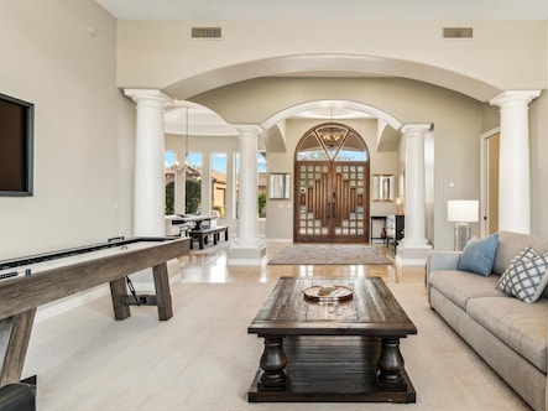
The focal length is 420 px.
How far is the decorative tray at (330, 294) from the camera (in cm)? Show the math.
Endpoints: (302, 293), (353, 293)
Real size ≈ 38.2 cm
Size in pixels = 353 - 302 = 51 px
Distance from the camera = focal length × real size / size in pixels = 420 × 38.2 / 51 = 314.6 cm
